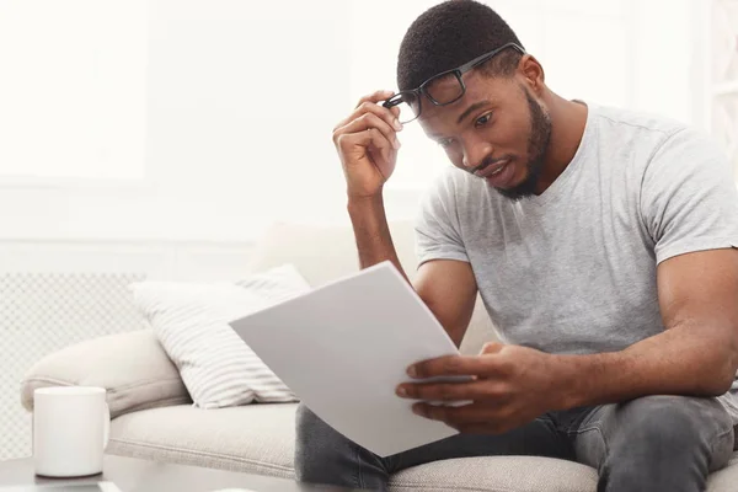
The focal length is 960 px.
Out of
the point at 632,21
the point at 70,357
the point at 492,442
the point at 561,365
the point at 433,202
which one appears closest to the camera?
the point at 561,365

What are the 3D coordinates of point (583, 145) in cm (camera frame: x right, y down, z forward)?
(35, -16, 155)

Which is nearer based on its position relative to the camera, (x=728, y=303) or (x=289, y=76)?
(x=728, y=303)

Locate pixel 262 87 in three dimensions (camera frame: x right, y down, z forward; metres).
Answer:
(-0.36, -0.54, 3.26)

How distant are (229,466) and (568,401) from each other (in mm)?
775

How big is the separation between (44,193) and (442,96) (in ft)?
5.94

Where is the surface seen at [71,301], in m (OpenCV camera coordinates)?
(-0.91, 0.17, 2.92)

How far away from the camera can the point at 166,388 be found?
214 cm

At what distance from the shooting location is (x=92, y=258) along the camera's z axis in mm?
2967

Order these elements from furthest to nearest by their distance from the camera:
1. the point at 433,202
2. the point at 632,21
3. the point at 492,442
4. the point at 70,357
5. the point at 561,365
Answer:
the point at 632,21 → the point at 70,357 → the point at 433,202 → the point at 492,442 → the point at 561,365

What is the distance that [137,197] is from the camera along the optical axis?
3064 mm

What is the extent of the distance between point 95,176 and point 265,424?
1.54 meters

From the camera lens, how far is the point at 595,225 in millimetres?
1492

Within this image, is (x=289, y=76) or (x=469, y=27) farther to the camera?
(x=289, y=76)

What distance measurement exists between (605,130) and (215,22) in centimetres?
194

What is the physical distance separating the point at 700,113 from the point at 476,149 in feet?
8.92

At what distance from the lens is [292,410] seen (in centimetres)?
197

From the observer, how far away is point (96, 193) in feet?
9.87

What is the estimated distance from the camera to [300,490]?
1.20m

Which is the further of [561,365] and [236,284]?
[236,284]

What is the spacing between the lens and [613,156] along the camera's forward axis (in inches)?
59.6

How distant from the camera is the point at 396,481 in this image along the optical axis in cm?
145

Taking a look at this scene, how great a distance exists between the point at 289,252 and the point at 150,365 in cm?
47
